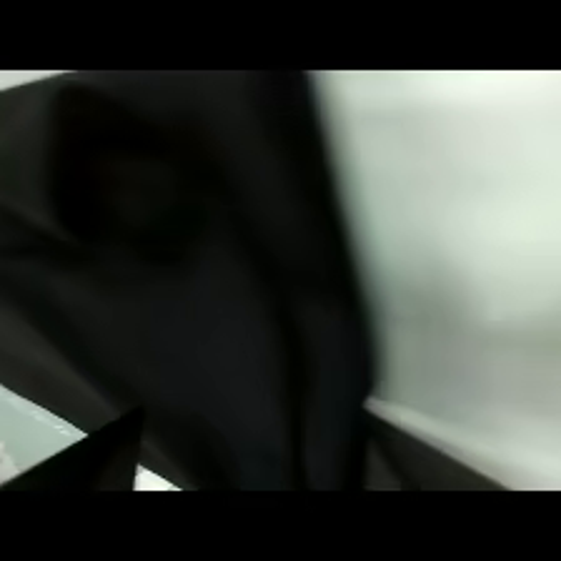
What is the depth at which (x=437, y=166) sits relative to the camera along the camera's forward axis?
0.383ft

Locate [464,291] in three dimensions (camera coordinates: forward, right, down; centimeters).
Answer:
(12.9, 5.0, -0.4)

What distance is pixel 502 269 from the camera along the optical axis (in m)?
0.12

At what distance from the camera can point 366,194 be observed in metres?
0.13

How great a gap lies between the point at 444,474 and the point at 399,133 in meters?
0.08

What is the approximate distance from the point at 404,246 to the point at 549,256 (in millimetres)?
30

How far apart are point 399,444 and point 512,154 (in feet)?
0.28

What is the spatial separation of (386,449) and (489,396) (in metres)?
0.04

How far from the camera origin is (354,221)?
0.441 feet

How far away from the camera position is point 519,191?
110 mm

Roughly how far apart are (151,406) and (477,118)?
0.546 ft

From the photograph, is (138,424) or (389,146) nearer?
(389,146)

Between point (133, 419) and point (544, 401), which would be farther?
point (133, 419)

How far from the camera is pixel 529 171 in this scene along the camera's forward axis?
4.20 inches

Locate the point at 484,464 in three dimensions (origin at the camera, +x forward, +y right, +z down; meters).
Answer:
(0.154, 0.064, 0.041)

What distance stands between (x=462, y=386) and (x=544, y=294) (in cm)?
3.5

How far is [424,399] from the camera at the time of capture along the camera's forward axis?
0.15 meters

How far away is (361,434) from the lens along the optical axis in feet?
0.58

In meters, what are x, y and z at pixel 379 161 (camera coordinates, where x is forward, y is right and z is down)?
(0.123, 0.029, -0.032)

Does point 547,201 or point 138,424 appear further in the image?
point 138,424

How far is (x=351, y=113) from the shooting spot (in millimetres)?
121
